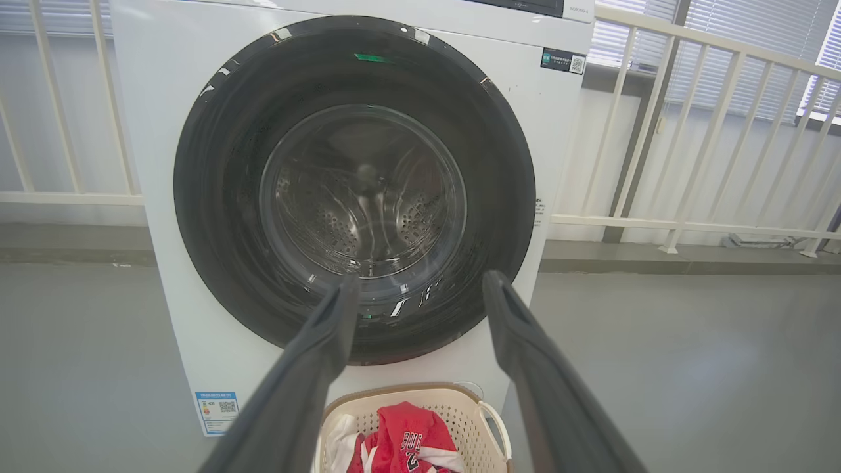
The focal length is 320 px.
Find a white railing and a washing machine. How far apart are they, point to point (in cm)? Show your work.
White railing: pixel (679, 224), depth ~ 172.8 cm
Washing machine: pixel (349, 125), depth ~ 43.8 cm
Offset in the image plane ~ 151.4 cm
Depth offset = 172.8 - 43.8 = 129.0 cm
Straight-line distance = sqrt(offset in the image plane**2 + depth offset**2) = sqrt(151.4**2 + 129.0**2) = 198.9 cm
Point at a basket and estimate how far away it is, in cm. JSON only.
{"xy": [445, 398], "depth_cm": 62.3}
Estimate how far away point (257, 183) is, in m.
0.45
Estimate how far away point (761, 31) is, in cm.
145.8
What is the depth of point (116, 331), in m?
0.87
